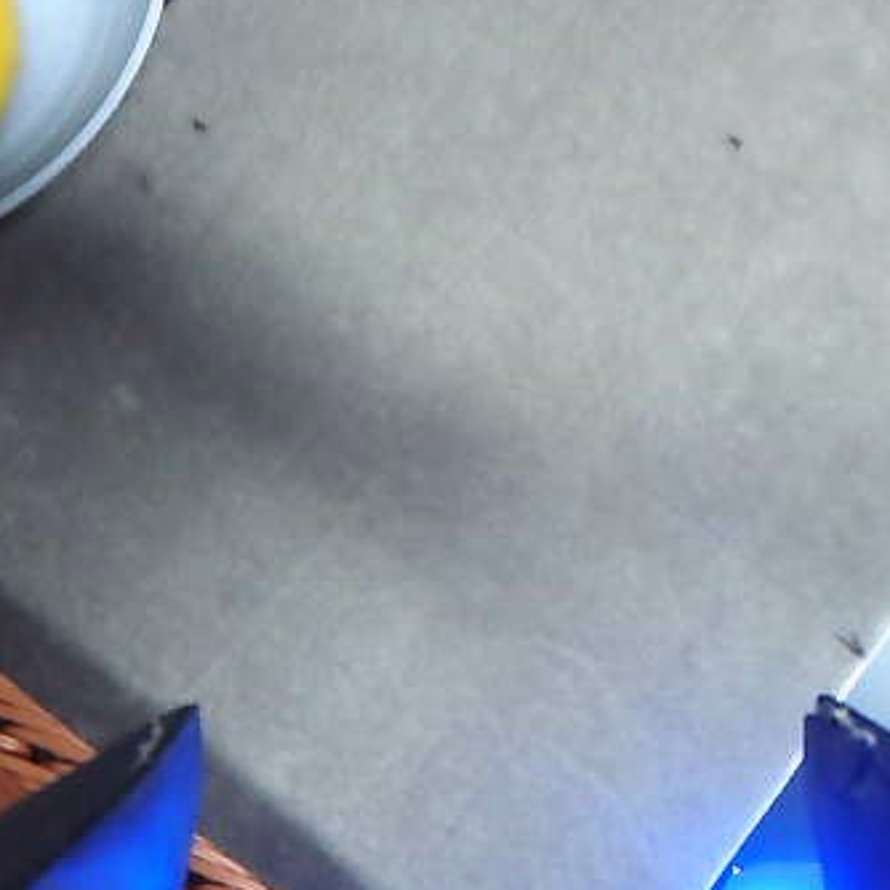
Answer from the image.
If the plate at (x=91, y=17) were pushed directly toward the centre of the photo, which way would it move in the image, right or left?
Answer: right
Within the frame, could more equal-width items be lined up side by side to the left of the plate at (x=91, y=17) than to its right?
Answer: no
